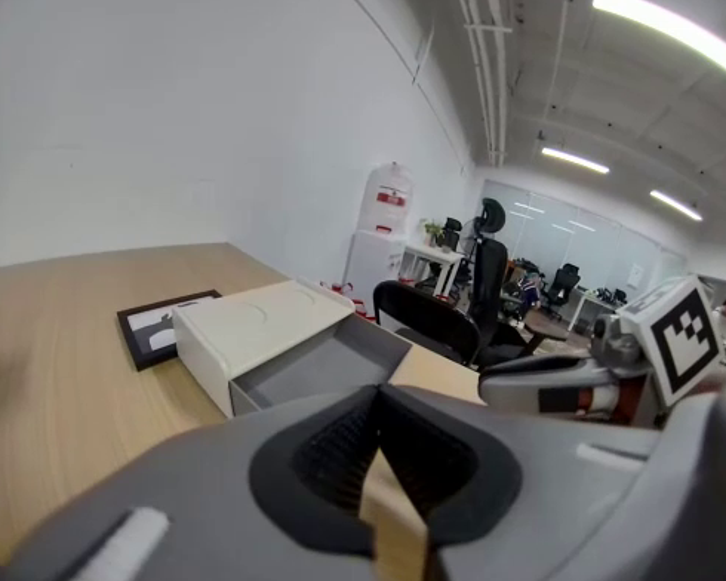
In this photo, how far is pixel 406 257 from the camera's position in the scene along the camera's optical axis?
2435 millimetres

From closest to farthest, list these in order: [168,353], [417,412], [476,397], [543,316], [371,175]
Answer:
[417,412] < [168,353] < [476,397] < [371,175] < [543,316]

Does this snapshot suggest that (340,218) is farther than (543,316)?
No

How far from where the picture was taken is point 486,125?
95.86 inches

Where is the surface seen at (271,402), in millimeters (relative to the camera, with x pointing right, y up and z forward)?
(-109, -134, 241)

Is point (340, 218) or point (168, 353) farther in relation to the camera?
point (340, 218)

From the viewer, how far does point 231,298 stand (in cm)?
30.6

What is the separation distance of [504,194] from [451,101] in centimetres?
264.7

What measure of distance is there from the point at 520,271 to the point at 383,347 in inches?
170.92

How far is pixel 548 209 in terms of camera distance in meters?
3.422

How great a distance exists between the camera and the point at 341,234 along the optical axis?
1.390 metres

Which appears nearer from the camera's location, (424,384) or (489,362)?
(424,384)

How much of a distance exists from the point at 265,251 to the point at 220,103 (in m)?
0.634

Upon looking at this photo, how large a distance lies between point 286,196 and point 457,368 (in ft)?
3.178

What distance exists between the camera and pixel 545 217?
348.6cm

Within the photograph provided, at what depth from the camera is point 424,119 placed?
1.667 meters

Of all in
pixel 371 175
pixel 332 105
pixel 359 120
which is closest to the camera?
pixel 332 105

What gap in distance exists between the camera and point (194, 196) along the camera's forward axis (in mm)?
628

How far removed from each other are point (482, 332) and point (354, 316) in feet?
3.027

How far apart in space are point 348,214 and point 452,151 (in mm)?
2228

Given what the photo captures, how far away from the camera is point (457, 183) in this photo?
3.128 meters

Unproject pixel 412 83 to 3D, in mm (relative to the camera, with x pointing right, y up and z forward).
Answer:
(384, 1626, 1321)

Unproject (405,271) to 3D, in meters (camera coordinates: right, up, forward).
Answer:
(0.498, 0.218, 2.574)
